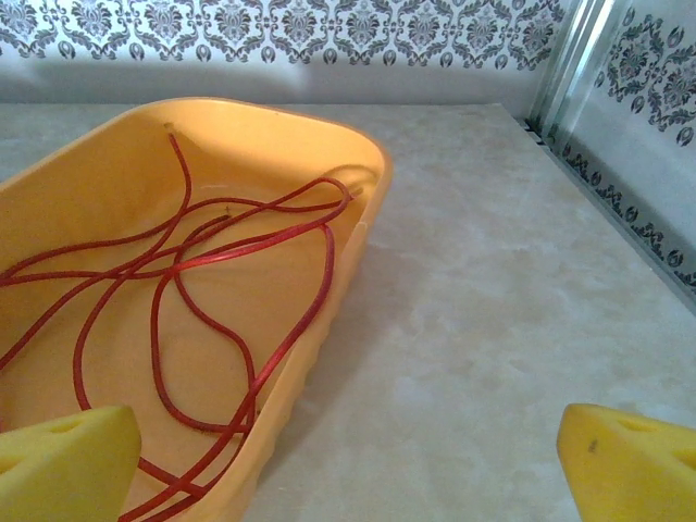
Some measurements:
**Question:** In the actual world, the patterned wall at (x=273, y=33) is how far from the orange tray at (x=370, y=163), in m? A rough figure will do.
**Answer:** 0.23 m

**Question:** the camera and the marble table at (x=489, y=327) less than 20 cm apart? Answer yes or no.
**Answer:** no

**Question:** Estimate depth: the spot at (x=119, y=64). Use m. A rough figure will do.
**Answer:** 0.39 m or so.

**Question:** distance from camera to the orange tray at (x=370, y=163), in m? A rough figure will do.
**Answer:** About 0.25 m.

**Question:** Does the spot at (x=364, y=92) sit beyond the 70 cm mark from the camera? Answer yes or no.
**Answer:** no

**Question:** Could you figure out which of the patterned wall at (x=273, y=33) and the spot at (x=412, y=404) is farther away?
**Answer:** The patterned wall at (x=273, y=33) is further away.

